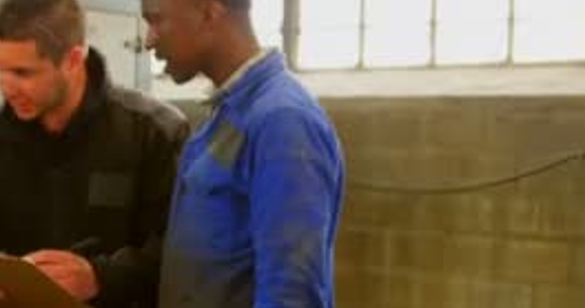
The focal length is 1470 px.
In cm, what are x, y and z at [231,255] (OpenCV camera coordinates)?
(-10, 17, 243)

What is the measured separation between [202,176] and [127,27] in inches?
111

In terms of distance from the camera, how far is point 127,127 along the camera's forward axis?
3.05 m

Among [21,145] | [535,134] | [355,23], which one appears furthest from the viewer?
[355,23]

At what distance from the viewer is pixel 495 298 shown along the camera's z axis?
5.25m

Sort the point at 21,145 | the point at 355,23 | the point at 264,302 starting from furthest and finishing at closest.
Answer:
1. the point at 355,23
2. the point at 21,145
3. the point at 264,302

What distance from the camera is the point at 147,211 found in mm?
3028

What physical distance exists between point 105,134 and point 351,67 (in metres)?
3.13

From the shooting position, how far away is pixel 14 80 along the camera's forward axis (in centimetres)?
293

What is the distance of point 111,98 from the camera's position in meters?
3.07

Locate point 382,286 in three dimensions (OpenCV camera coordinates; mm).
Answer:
(338, 502, 5559)

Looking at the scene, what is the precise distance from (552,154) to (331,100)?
3.24 feet

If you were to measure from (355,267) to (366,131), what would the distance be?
52 cm

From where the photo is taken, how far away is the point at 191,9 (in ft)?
8.32

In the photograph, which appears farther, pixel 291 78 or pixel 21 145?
pixel 21 145

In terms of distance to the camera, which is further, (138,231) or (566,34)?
(566,34)

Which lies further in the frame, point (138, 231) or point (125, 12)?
point (125, 12)

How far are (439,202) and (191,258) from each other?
9.85 ft

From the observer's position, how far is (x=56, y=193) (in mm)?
2982

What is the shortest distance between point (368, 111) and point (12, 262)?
344 cm

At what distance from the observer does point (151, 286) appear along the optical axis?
289 cm

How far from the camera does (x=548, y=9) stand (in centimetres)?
551

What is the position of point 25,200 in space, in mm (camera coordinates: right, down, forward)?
(-550, 95, 2992)
